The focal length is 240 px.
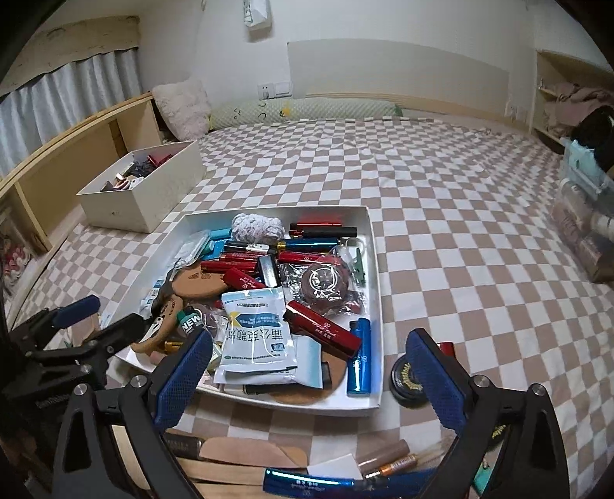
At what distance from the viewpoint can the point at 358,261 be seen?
30.1 centimetres

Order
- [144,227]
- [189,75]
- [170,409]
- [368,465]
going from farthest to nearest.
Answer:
[189,75] → [144,227] → [368,465] → [170,409]

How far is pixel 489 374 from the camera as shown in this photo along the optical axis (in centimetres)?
16.9

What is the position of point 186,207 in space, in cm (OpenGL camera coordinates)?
(-28.3, 10.2, -50.8)

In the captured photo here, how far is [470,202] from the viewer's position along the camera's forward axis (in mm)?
403

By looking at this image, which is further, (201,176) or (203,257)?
(201,176)

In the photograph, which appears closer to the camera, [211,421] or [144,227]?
[211,421]

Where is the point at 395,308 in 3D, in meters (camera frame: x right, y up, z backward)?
(0.100, -0.067, -0.254)

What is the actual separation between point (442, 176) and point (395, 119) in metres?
0.52

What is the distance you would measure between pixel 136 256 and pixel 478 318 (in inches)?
22.32

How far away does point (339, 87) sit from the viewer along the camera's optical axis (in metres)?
0.96

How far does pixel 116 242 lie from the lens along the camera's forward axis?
42.5cm

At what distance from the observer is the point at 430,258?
30.6cm

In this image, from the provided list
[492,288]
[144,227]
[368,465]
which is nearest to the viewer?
[368,465]

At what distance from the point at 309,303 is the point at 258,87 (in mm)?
1177

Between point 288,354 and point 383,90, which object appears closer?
point 288,354

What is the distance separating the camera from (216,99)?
103.6 cm

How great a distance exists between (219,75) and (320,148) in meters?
0.84

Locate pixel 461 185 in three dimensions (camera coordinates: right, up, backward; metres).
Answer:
(0.350, 0.152, -0.452)

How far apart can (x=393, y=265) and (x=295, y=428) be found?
230mm

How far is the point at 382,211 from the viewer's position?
1.315ft

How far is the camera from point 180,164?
0.51 m

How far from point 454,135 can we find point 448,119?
262 millimetres
